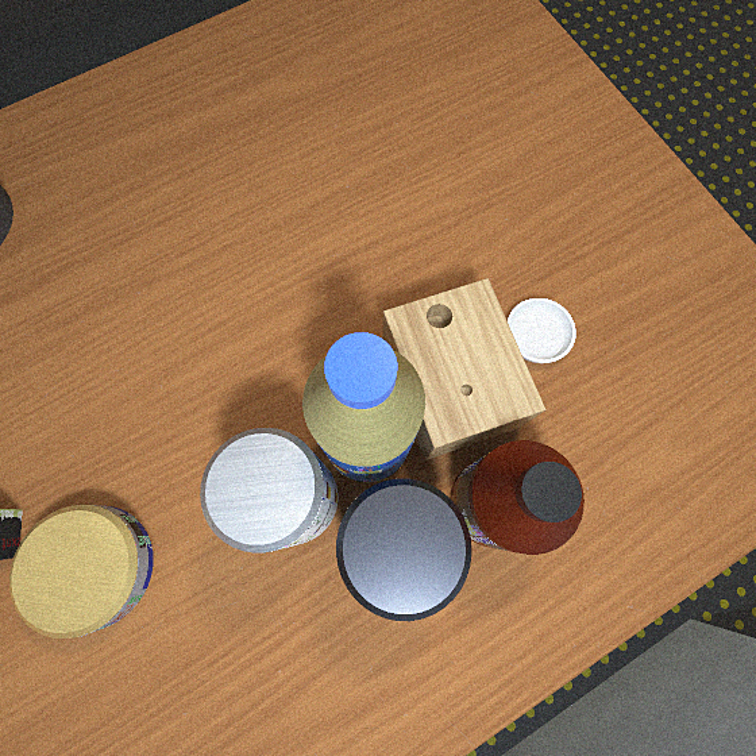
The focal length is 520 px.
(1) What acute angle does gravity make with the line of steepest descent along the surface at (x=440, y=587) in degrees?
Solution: 90 deg
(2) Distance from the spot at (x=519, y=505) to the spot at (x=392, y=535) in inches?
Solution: 3 in
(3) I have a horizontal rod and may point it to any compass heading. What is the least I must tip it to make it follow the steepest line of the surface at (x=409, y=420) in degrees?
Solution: 64 deg
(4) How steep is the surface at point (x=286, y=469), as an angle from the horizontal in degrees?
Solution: 0 deg
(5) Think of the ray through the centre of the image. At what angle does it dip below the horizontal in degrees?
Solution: 74 deg
